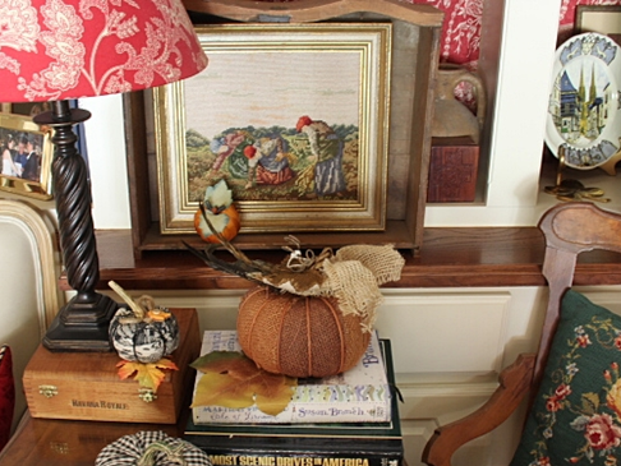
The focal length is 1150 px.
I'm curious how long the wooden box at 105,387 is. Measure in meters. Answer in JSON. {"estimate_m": 0.24}
